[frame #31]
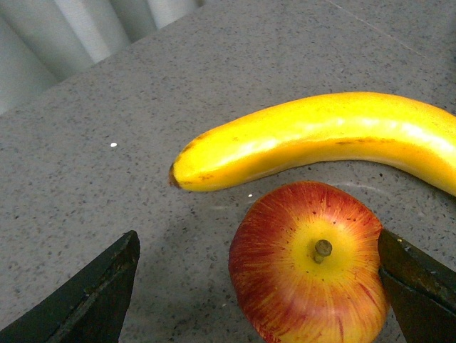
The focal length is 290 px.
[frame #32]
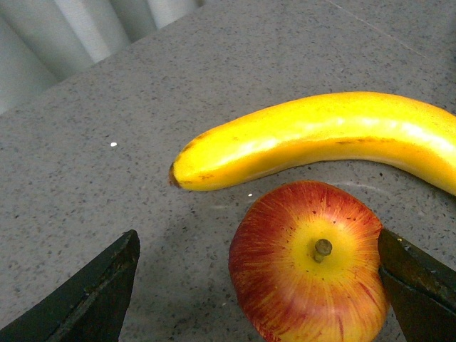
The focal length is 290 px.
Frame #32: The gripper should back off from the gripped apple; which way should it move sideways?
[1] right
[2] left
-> 2
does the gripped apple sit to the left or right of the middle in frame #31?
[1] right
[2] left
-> 1
